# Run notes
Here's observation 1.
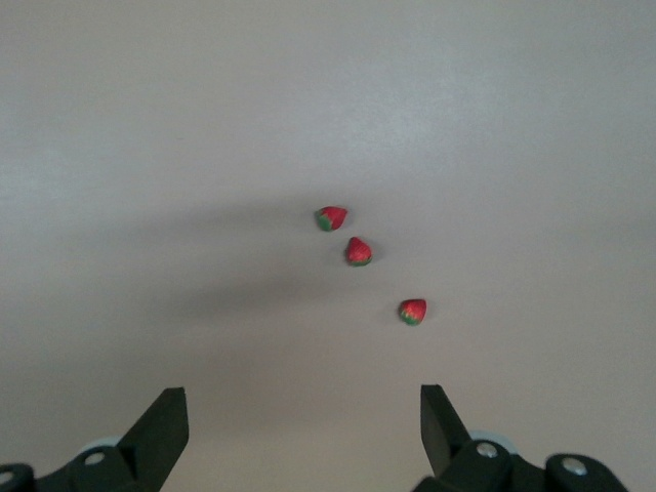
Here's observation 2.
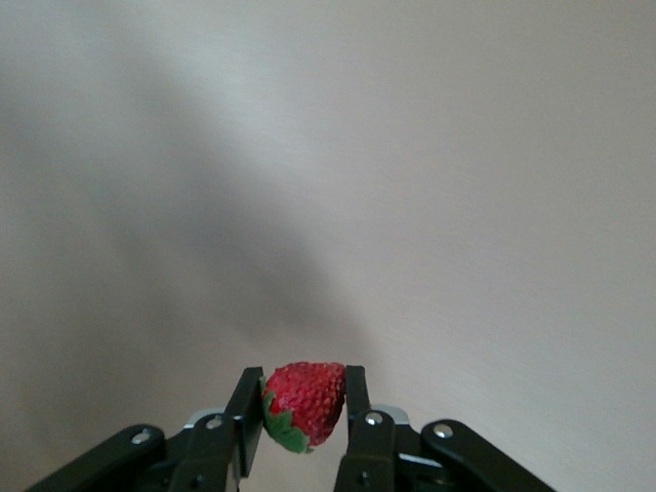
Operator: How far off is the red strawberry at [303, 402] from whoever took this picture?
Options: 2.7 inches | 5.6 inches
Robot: 5.6 inches
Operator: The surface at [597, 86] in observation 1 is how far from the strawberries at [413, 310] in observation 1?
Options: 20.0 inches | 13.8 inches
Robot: 13.8 inches
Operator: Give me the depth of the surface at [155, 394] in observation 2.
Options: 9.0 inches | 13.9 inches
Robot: 9.0 inches
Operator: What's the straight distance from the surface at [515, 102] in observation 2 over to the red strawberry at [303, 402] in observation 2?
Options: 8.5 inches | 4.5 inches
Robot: 8.5 inches
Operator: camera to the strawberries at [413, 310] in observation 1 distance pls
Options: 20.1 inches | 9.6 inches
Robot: 20.1 inches
